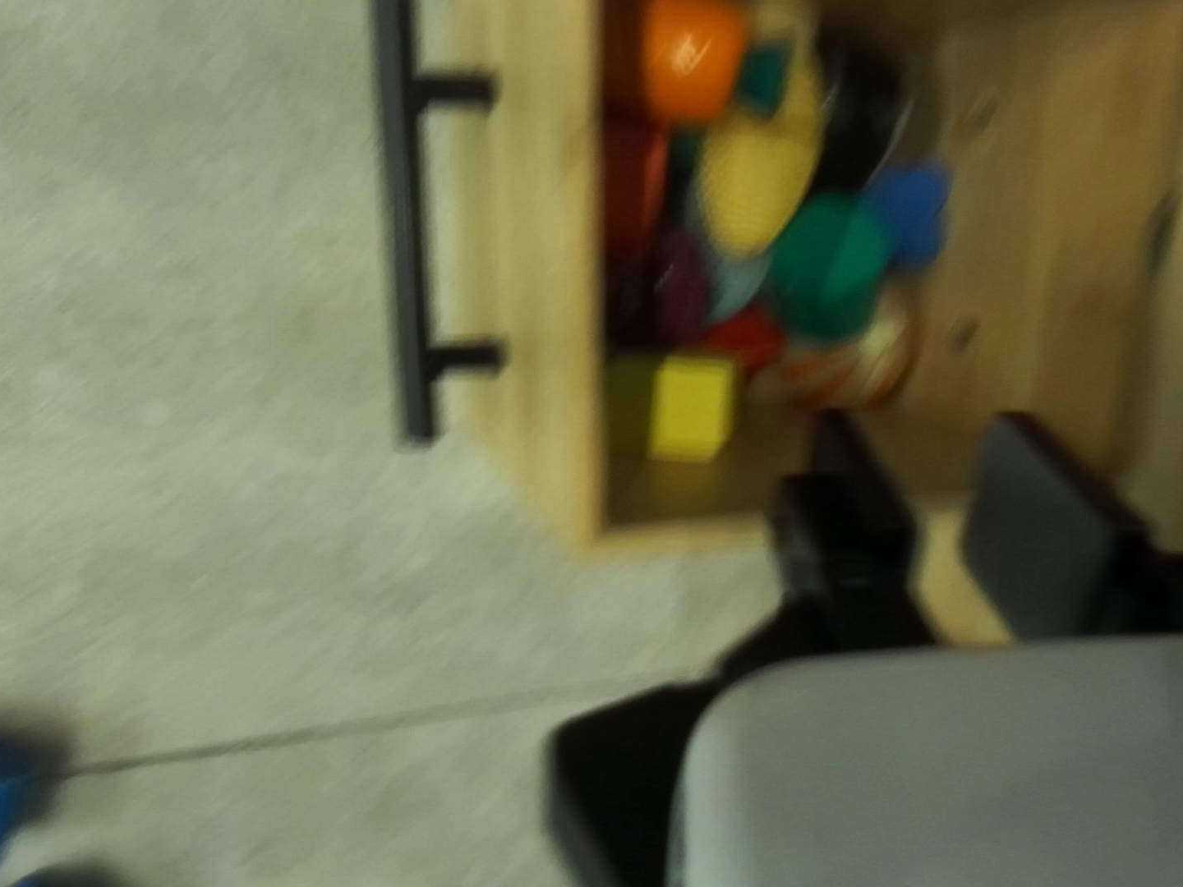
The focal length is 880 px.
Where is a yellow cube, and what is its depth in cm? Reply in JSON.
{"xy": [689, 405], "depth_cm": 28.1}
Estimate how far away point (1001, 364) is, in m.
0.309
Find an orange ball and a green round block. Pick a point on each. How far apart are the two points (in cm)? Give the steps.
Orange ball: pixel (689, 56), depth ≈ 24.2 cm
Green round block: pixel (826, 264), depth ≈ 29.2 cm
Offset across the image ≈ 7.1 cm
Depth offset = 29.2 - 24.2 = 5.0 cm
Straight-line distance = √(offset across the image² + depth offset²) = √(7.1² + 5.0²) = 8.7 cm
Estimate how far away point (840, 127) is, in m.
0.290
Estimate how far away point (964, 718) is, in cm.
7.5
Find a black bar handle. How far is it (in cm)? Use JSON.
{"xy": [407, 236], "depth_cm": 24.2}
